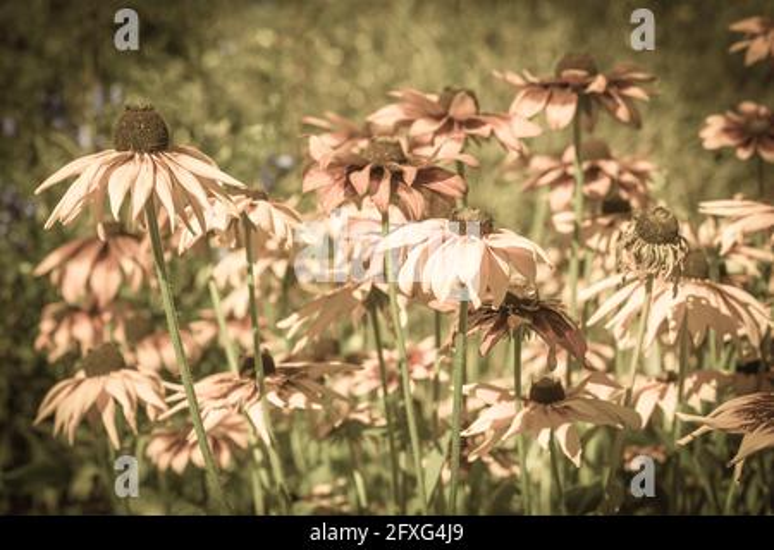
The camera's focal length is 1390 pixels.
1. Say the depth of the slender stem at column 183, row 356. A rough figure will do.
539 mm
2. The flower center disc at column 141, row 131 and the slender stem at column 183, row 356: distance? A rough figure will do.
89 mm
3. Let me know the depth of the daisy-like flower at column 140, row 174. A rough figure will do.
523 mm
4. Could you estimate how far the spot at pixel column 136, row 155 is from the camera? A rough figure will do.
536 mm
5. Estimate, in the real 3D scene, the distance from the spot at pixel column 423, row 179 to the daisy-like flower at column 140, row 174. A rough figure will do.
118 mm
